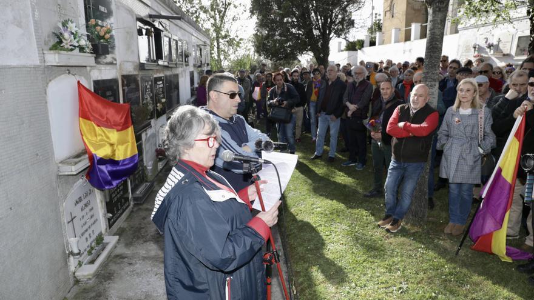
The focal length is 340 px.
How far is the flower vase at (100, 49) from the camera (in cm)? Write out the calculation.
Edge pixels: (92, 48), (109, 48)
True span: about 21.0 cm
Span in the image = 109 - 92 = 17 px
Distance from the camera = focal length * true span / span in the image = 340 * 21.0 / 17 = 420.0 cm
